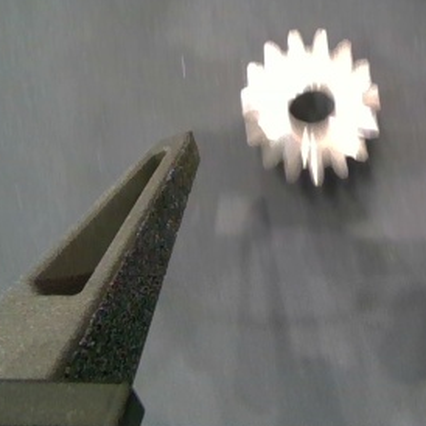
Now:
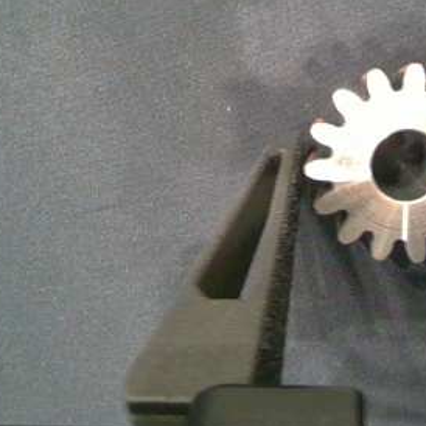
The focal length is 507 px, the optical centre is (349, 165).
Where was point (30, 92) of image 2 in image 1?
[25, 43]
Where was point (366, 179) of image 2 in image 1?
[284, 120]
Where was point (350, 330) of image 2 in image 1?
[264, 250]
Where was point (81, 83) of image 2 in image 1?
[68, 40]
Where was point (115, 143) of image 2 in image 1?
[90, 89]
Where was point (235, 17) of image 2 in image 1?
[194, 4]
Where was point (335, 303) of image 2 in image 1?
[253, 228]
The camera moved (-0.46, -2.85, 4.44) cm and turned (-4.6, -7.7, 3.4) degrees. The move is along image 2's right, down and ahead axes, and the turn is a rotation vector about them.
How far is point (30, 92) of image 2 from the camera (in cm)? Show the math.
Match in image 1: (25, 43)
Lens distortion: small
Corrected for the turn = (25, 43) rotated by (4.6, 7.7, -3.4) degrees = (101, 26)
Disparity in x = 101 - 30 = 71 px
Pixels from centre = 101 - 349 = -248 px
Depth = (focal length * move right - pixels from centre * move ahead) / disparity = (507 * (-0.46) - (-248) * 4.44) / 71 = (-233.22 - (-1101.12)) / 71 = 867.9 / 71 = 12.2 cm
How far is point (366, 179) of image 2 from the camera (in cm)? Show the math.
Match in image 1: (284, 120)
Lens distortion: small
Corrected for the turn = (284, 120) rotated by (4.6, 7.7, -3.4) degrees = (348, 81)
Disparity in y = 81 - 179 = -98 px
Pixels from centre = 81 - 165 = -84 px
Depth = (focal length * move down - pixels from centre * move ahead) / disparity = (507 * (-2.85) - (-84) * 4.44) / (-98) = (-1444.95 - (-372.96)) / (-98) = -1071.99 / (-98) = 10.9 cm
